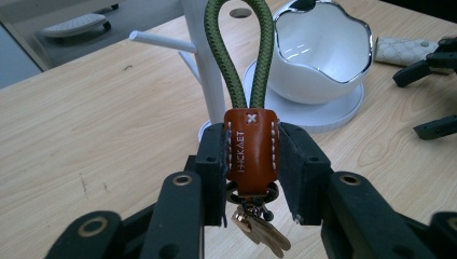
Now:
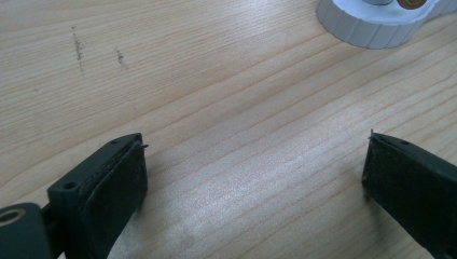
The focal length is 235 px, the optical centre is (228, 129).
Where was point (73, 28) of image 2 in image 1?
[80, 174]
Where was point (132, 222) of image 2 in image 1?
out of view
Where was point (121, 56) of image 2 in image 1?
[105, 186]
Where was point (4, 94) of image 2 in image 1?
[51, 217]
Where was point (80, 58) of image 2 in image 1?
[85, 191]
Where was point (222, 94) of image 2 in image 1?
[154, 198]
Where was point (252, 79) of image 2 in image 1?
hidden
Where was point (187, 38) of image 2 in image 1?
[137, 170]
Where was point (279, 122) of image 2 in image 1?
hidden
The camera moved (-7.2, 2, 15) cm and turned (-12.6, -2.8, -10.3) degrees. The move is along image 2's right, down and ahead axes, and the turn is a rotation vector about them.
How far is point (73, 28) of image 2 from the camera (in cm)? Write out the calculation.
In image 1: (80, 174)
Lens distortion: small
Without the rotation = (80, 174) rotated by (12.6, 2.8, 10.3) degrees = (95, 96)
Shift in y = 96 - 28 = 68 px
Pixels from centre = 96 - 129 = -33 px
Depth = (focal length * move down - pixels from centre * move ahead) / shift = (235 * 2 - (-33) * 15) / 68 = (470 - (-495)) / 68 = 965 / 68 = 14.2 cm
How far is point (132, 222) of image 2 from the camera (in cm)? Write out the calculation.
In image 1: out of view, so can't triangulate
Depth by eye ≈ 9.0 cm
